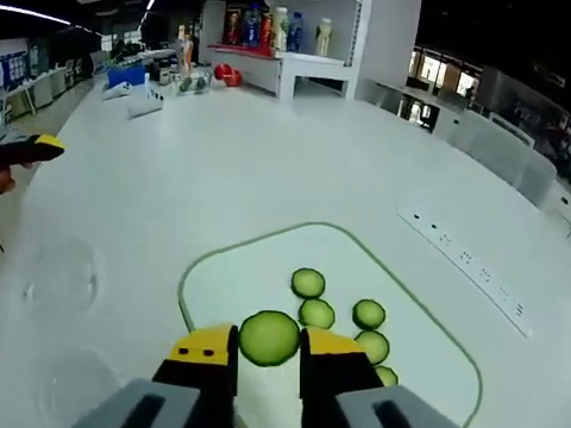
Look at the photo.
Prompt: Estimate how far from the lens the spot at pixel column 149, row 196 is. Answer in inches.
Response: 12.2 in

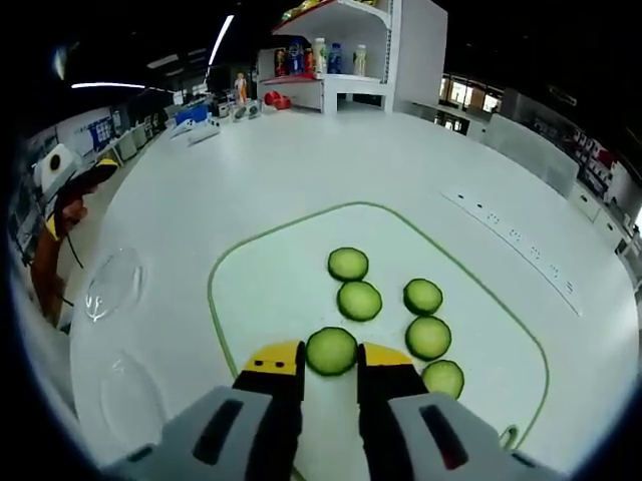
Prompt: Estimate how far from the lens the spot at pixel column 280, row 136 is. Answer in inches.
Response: 18.2 in

